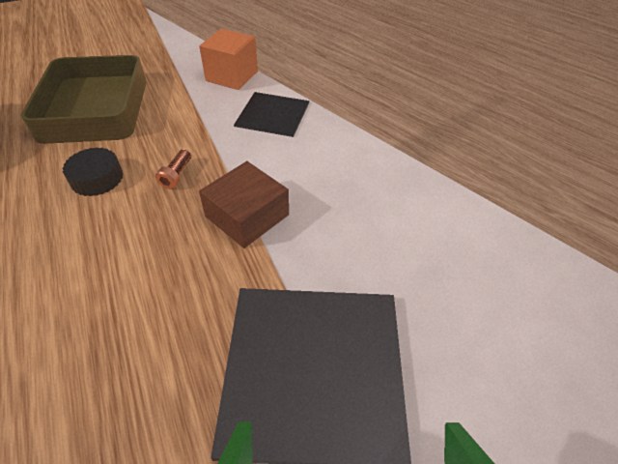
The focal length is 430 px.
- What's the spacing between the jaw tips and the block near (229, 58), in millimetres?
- 324 mm
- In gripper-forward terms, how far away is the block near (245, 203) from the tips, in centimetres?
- 12 cm
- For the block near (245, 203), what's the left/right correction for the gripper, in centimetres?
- 5 cm left
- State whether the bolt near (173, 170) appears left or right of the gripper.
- left
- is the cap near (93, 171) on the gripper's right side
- no
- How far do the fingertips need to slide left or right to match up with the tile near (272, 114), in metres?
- 0.05 m left
